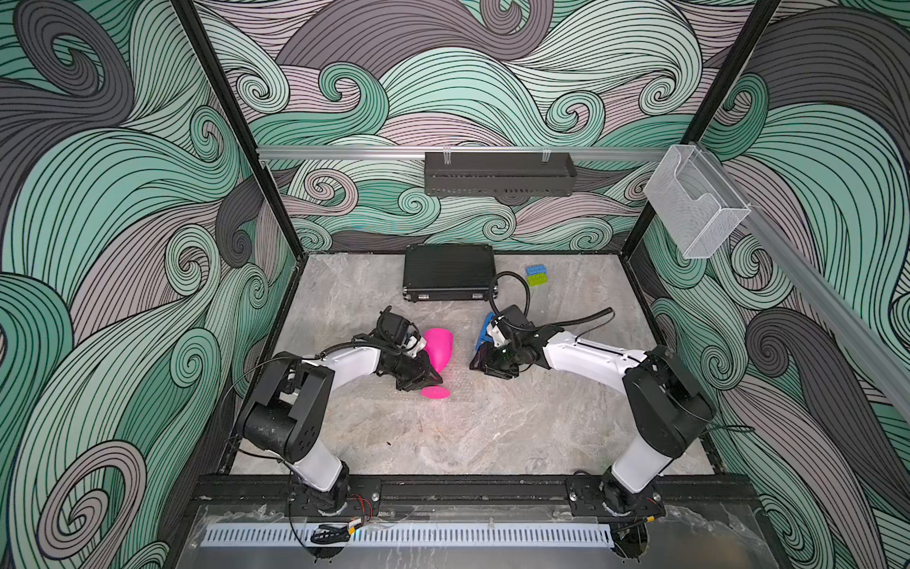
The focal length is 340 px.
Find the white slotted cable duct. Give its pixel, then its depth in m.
(360, 535), 0.711 m
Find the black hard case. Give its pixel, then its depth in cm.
(456, 266), 120.3 cm
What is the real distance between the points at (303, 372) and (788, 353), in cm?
91.7
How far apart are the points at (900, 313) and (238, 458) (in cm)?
126.1
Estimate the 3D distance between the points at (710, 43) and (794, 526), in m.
1.027
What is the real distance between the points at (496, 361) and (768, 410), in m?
0.579
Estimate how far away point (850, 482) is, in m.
0.586
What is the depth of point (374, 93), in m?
0.873
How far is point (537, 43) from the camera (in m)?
0.788
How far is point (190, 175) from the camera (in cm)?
75.9
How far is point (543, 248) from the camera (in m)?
1.274
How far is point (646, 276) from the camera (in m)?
1.168
